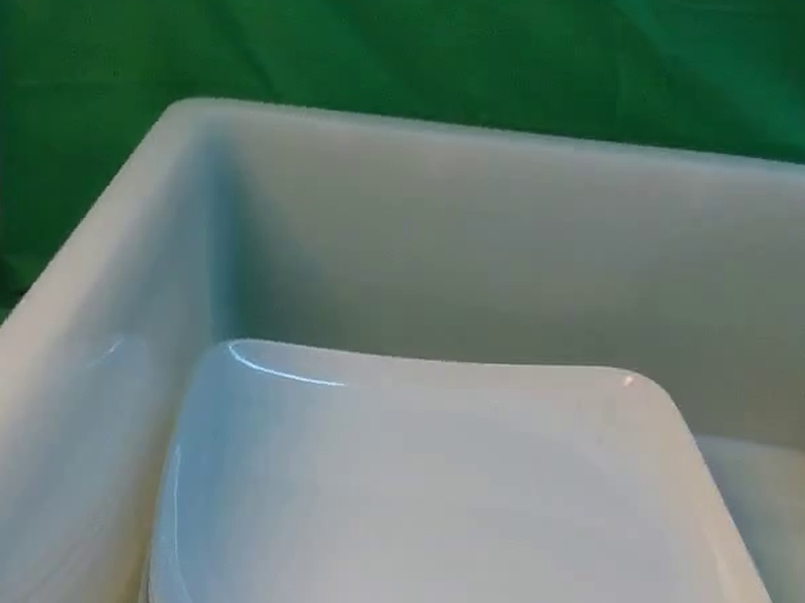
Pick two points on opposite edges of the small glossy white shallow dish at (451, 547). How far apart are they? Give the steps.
Real size ≈ 23.6 cm
Edges: (159, 513), (750, 559)
Apparent size = √((750 − 159)² + (559 − 513)²) = 593 px
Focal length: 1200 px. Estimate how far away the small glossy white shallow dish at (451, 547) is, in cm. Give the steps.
Depth = focal length × real size / apparent size = 1200 × 23.6 / 593 = 47.8 cm
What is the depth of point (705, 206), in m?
0.566
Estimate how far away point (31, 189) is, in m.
0.695
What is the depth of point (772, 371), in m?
0.604
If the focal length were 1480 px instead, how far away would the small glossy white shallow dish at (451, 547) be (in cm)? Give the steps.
Depth = focal length × real size / apparent size = 1480 × 23.6 / 593 = 58.9 cm
